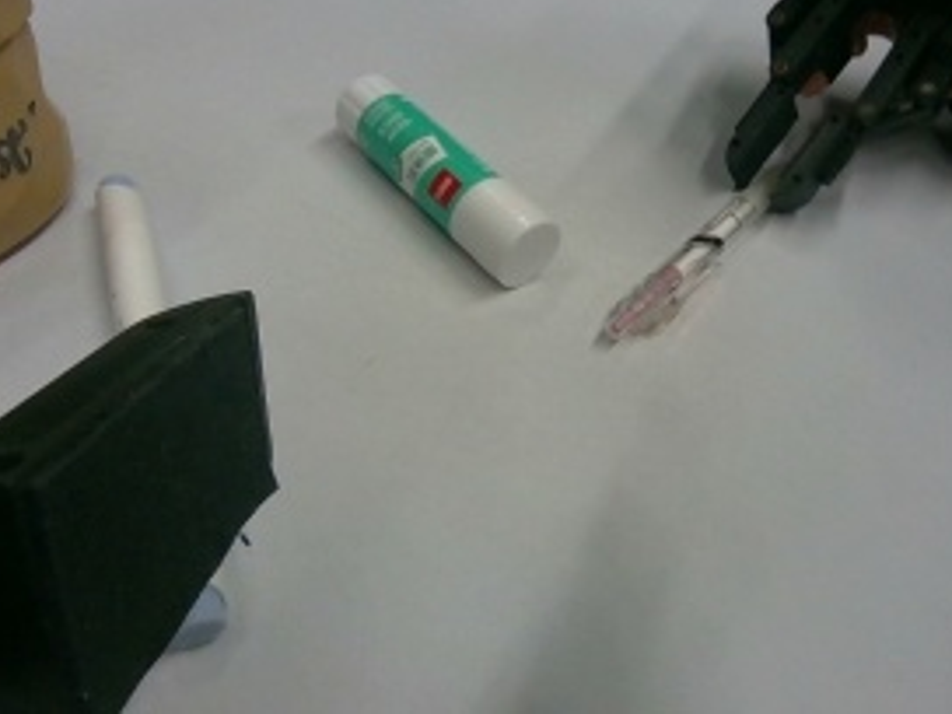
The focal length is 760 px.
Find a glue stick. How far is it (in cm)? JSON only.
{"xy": [498, 225], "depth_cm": 23.2}
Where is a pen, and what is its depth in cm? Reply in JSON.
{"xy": [645, 309], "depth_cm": 24.5}
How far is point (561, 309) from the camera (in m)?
0.24
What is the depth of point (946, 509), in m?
0.22
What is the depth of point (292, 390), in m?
0.20
